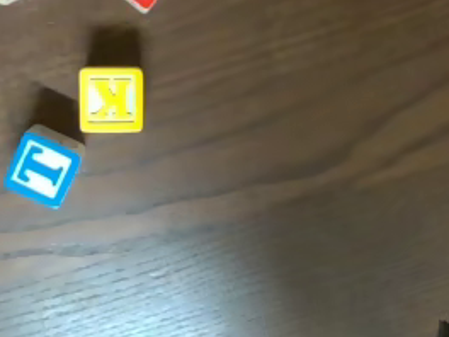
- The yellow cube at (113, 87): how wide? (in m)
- 0.030 meters
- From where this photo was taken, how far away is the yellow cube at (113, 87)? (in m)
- 0.263 meters
